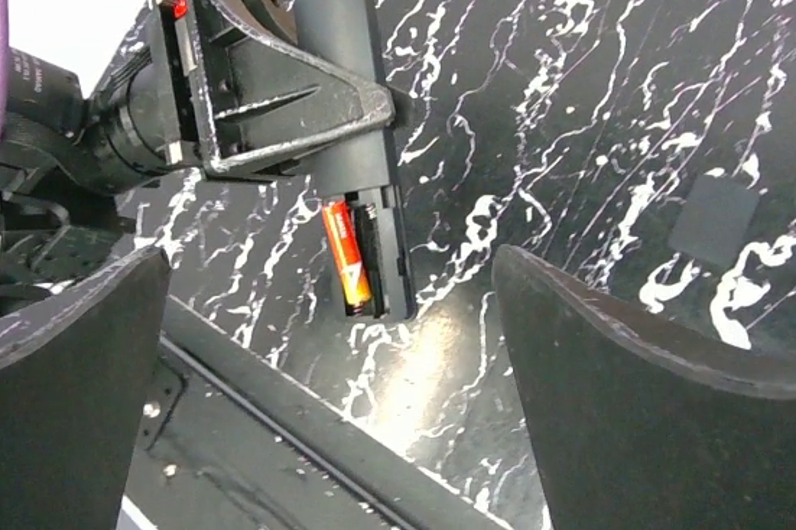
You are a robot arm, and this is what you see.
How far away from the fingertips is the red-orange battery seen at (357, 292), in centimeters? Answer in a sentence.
The red-orange battery seen at (357, 292) lies roughly 8.9 centimeters from the fingertips.
